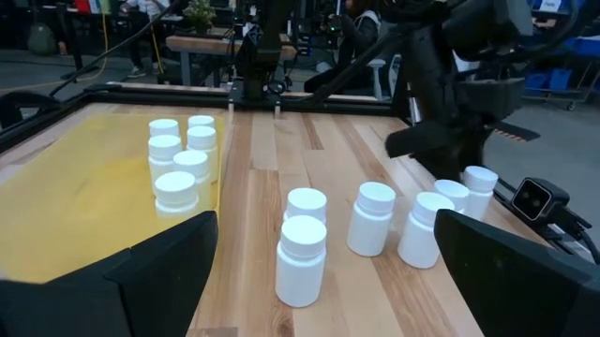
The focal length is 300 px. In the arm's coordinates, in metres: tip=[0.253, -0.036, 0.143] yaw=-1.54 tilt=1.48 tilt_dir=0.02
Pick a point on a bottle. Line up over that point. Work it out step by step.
Bottle: at (301, 246)
Spot straight below the gripper: below the image
Error right in the image ≈ -0.003 m
Error up in the image ≈ 0.088 m
Image right, in the arm's axes = (cos(yaw), sin(yaw)) = (cos(-1.54), sin(-1.54)) = (0.031, -1.000)
Image up, in the arm's axes = (-sin(yaw), cos(yaw)) = (1.000, 0.031)
Move = error right × image right + error up × image up = -0.003 × (0.031, -1.000) + 0.088 × (1.000, 0.031) = (0.088, 0.006) m
Target = tip + move = (0.253, -0.036) + (0.088, 0.006) = (0.341, -0.030) m
Length of the move = √(0.088² + 0.006²) = 0.088 m
Lined up already (within 0.02 m)? 0.088 ≥ 0.02, so no
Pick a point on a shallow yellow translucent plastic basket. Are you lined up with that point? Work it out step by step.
Shallow yellow translucent plastic basket: at (78, 211)
Spot straight below the gripper: below the image
Error right in the image ≈ -0.249 m
Error up in the image ≈ 0.196 m
Image right, in the arm's axes = (cos(yaw), sin(yaw)) = (cos(-1.54), sin(-1.54)) = (0.031, -1.000)
Image up, in the arm's axes = (-sin(yaw), cos(yaw)) = (1.000, 0.031)
Move = error right × image right + error up × image up = -0.249 × (0.031, -1.000) + 0.196 × (1.000, 0.031) = (0.188, 0.255) m
Target = tip + move = (0.253, -0.036) + (0.188, 0.255) = (0.441, 0.219) m
Length of the move = √(0.188² + 0.255²) = 0.317 m
Lined up (within 0.02 m)? 0.317 ≥ 0.02, so no
